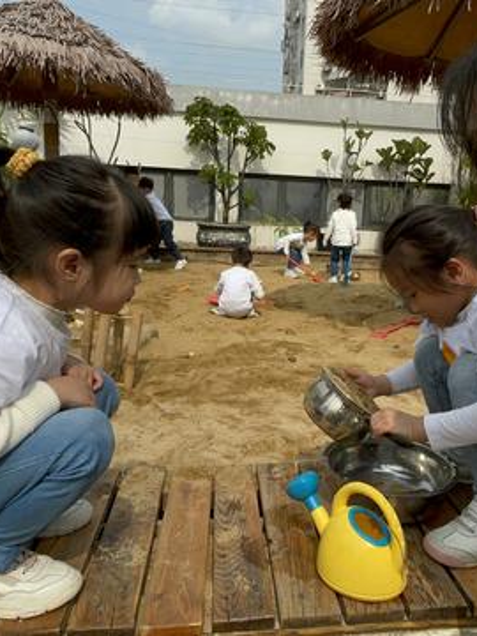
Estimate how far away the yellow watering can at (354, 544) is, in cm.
152.0
